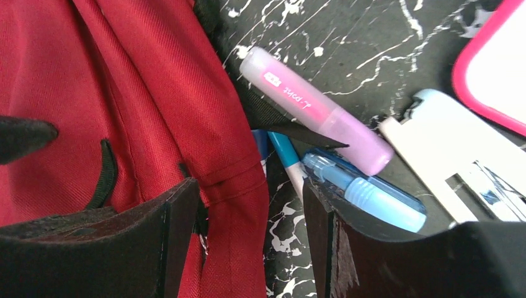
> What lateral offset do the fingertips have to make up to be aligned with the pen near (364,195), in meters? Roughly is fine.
Right by 0.07 meters.
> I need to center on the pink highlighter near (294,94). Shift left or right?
Right.
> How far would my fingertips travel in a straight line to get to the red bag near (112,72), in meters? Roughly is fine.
0.10 meters.
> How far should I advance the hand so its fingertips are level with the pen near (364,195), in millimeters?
6 millimeters.
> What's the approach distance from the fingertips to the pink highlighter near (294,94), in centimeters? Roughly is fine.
6 centimeters.
